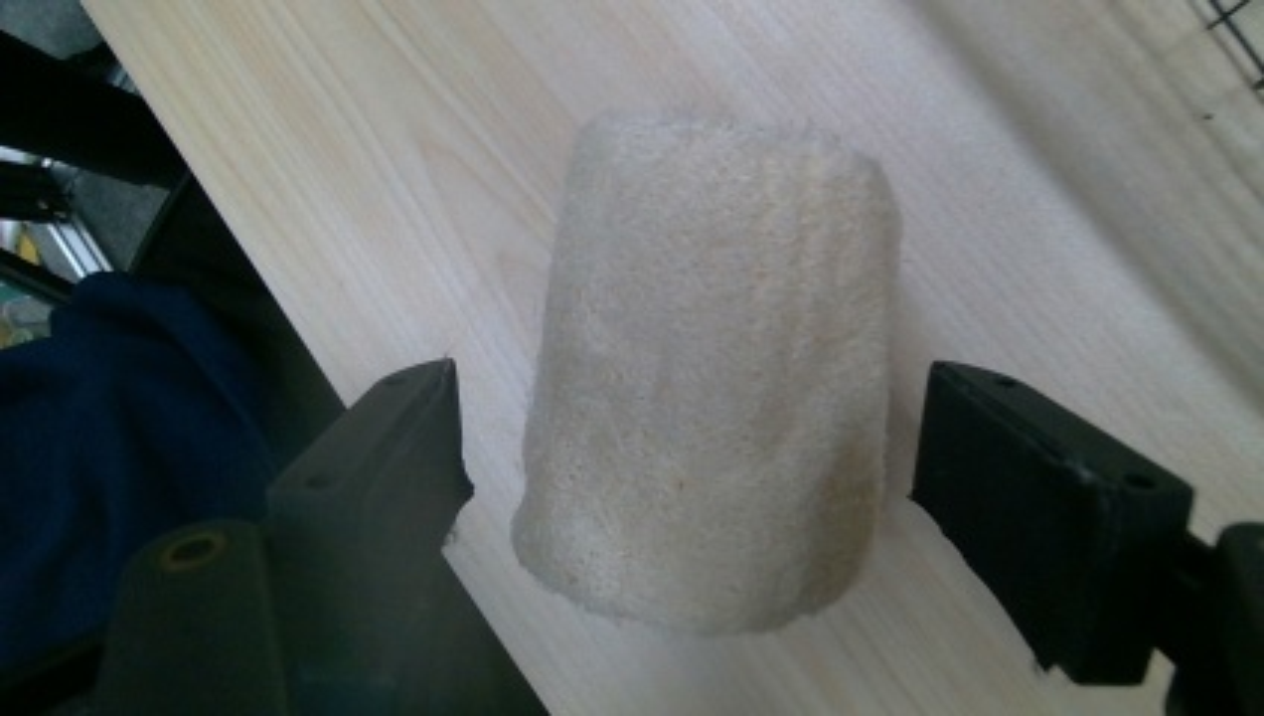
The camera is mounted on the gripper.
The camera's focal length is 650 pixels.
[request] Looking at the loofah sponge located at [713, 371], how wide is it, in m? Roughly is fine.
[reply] Something like 0.06 meters.
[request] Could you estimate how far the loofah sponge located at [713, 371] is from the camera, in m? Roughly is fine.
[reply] Maybe 0.10 meters.
